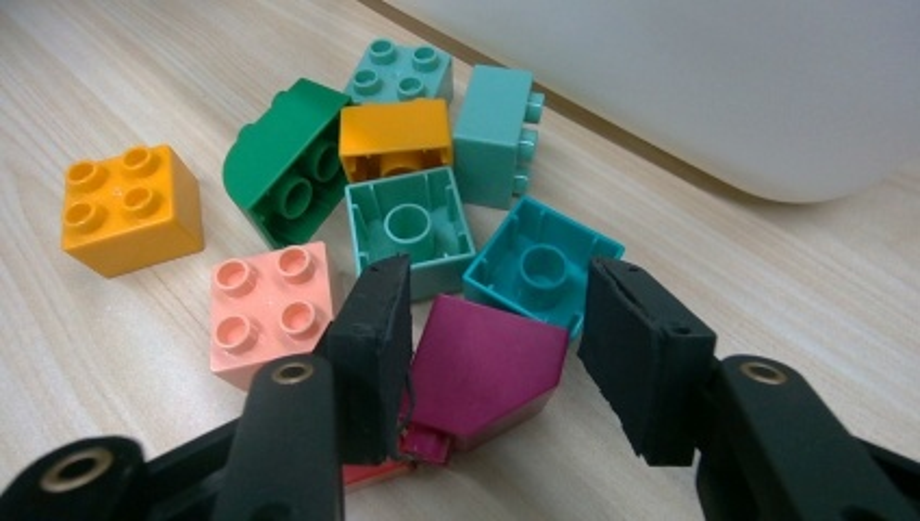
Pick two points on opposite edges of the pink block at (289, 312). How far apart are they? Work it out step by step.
Physical size ≈ 3.0 cm
Opposite edges: (212, 328), (333, 304)
Size in the image = √((333 - 212)² + (328 - 304)²) = 123 px
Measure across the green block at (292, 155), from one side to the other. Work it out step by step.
Physical size ≈ 3.5 cm
Opposite edges: (257, 119), (338, 201)
Size in the image = √((338 - 257)² + (201 - 119)²) = 115 px
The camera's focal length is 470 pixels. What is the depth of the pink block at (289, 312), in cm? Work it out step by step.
Depth = focal length · physical size / size in the image = 470 · 3.0 / 123 = 11.5 cm
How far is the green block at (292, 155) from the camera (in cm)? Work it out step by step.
Depth = focal length · physical size / size in the image = 470 · 3.5 / 115 = 14.3 cm
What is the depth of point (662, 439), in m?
0.075
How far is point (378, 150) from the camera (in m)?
0.131
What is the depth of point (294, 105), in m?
0.141
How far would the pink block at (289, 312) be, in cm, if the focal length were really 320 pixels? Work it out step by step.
Depth = focal length · physical size / size in the image = 320 · 3.0 / 123 = 7.8 cm
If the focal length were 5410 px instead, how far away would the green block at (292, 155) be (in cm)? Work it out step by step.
Depth = focal length · physical size / size in the image = 5410 · 3.5 / 115 = 164.7 cm
